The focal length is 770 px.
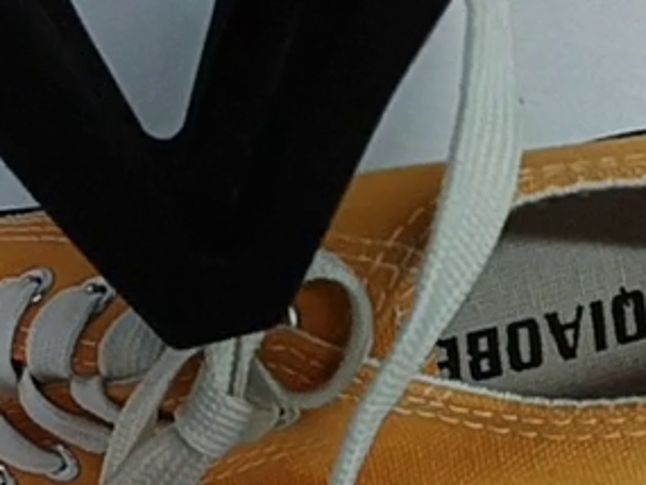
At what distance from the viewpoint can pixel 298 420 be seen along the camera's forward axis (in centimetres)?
11.1

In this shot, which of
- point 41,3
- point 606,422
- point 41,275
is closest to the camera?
point 41,3

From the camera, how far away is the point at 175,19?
19.2cm

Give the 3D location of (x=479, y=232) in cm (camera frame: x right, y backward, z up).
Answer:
(1.9, -9.5, 0.1)

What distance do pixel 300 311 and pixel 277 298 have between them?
0.02 meters

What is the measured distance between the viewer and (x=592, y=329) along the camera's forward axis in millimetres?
142

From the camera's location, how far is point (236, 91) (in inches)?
3.28

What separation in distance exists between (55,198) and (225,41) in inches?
1.08

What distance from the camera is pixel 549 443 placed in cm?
11.1

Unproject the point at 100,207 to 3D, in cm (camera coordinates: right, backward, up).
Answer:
(-2.2, -7.4, 0.3)

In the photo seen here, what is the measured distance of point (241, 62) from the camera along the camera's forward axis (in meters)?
0.08

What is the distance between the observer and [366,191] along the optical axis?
0.11m

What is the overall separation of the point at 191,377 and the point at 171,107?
0.10 metres

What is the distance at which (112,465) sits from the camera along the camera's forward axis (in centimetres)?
10.6

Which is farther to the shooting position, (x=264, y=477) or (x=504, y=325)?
(x=504, y=325)

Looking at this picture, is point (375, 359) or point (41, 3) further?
point (375, 359)

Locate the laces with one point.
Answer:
(227, 411)
